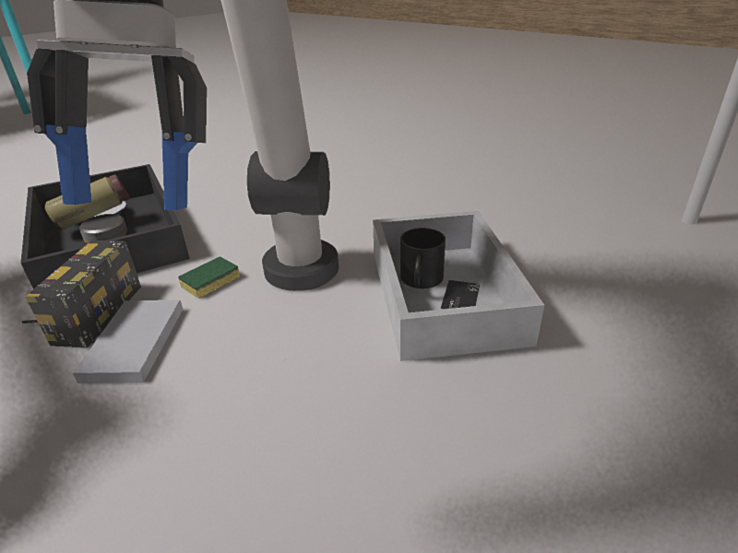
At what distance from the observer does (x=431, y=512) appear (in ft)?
1.684

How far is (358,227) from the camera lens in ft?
3.451

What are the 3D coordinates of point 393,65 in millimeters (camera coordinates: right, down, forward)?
(124, -1069, 2512)

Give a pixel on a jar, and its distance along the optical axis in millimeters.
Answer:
[101,198], 1025 millimeters

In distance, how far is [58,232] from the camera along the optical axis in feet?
3.516

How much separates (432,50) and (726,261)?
236.6 cm

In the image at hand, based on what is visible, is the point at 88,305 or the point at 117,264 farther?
the point at 117,264

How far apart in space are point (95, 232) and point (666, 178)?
1.305 m

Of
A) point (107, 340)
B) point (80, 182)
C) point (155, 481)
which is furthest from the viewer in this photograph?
point (107, 340)

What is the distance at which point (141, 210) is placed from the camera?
1.152m

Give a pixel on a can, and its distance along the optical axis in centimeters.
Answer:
(103, 228), 100.5 centimeters

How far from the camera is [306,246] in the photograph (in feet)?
2.776

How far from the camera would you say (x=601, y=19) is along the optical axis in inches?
117.55

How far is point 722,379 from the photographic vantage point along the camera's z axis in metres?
0.654

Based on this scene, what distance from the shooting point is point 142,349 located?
2.339 feet

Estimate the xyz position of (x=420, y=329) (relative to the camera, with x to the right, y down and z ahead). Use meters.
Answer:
(0.070, 0.072, 0.677)

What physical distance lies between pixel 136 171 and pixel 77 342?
1.898 ft

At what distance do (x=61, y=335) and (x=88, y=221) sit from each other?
37.6 centimetres
